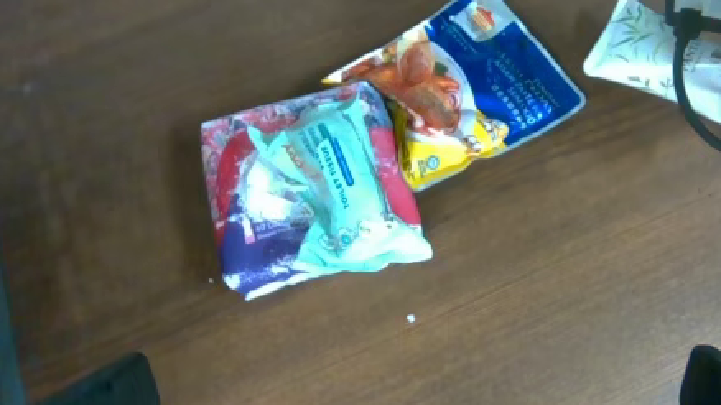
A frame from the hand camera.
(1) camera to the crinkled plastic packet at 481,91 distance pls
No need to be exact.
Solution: 41 centimetres
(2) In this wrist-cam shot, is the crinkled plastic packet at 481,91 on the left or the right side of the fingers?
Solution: right
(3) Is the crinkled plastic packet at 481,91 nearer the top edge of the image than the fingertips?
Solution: yes
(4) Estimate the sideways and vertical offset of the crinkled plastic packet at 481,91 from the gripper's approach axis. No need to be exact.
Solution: right by 5 centimetres, then down by 4 centimetres
